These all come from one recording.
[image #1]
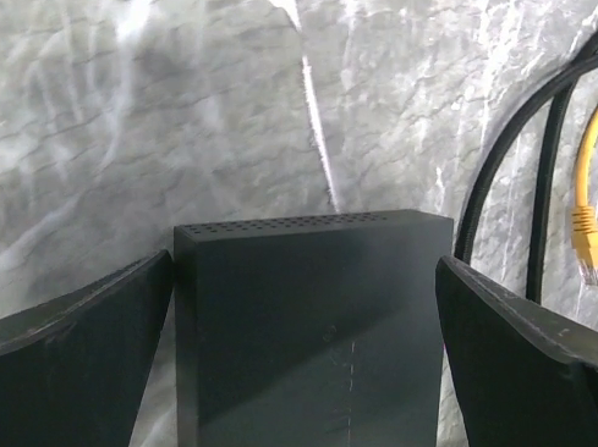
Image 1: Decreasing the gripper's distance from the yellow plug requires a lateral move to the right.
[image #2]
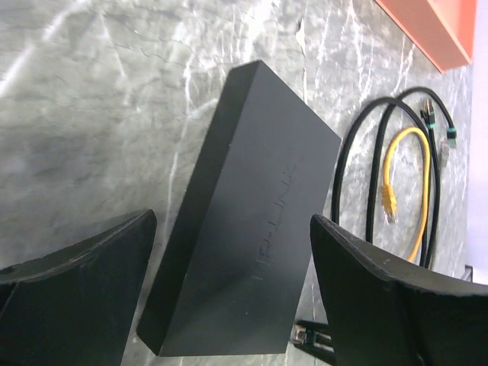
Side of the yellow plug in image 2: right.
